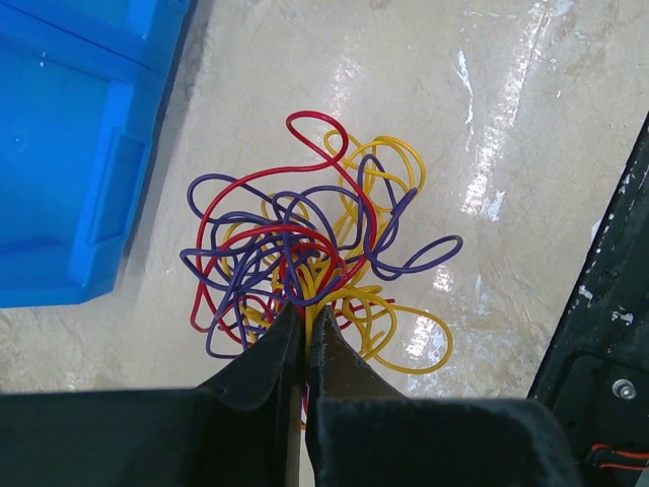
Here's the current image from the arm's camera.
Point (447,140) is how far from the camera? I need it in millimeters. 262
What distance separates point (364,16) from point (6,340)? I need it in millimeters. 374
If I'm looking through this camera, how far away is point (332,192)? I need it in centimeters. 27.6
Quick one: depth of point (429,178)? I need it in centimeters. 26.7
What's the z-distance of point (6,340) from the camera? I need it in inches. 12.7
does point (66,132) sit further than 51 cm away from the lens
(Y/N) N.
